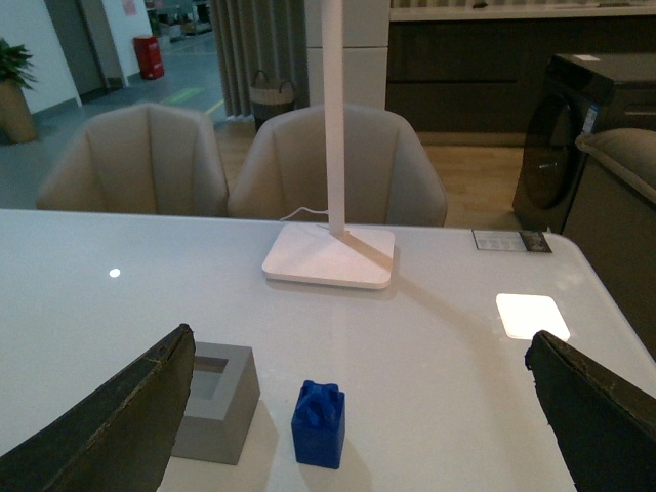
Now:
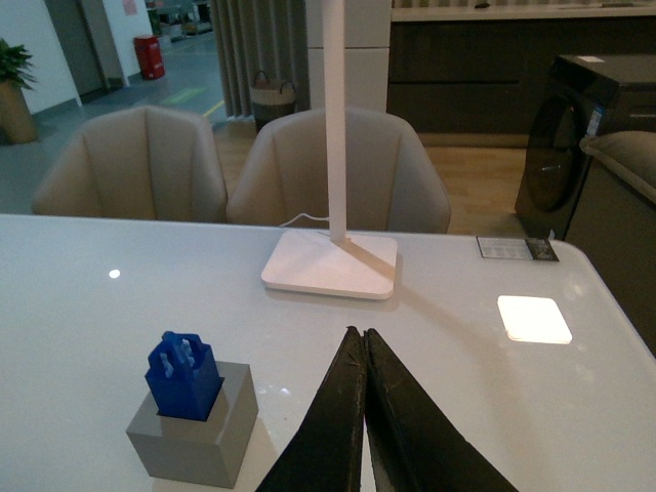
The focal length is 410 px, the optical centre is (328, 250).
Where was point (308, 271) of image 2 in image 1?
[307, 262]
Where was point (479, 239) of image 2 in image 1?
[474, 232]
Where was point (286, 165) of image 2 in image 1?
[286, 161]
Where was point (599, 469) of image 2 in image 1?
hidden
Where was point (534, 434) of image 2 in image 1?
[526, 414]
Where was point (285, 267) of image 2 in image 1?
[286, 258]
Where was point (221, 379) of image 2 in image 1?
[225, 361]
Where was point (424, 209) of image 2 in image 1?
[422, 204]
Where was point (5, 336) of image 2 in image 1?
[14, 325]
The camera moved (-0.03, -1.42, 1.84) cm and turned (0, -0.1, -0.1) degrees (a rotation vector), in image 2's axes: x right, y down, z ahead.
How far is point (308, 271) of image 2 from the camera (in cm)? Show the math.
Match in image 1: (307, 262)
Lens distortion: small
Corrected for the turn = (307, 262) rotated by (0, 0.1, 0.1) degrees = (308, 262)
Parallax in y = 262 - 271 = -9 px, too small to triangulate
Depth by eye ≈ 67.2 cm
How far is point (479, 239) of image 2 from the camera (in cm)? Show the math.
Match in image 1: (474, 232)
Lens distortion: small
Corrected for the turn = (474, 232) rotated by (0, 0.1, 0.1) degrees = (475, 232)
Parallax in y = 232 - 239 = -7 px, too small to triangulate
Depth by eye ≈ 78.7 cm
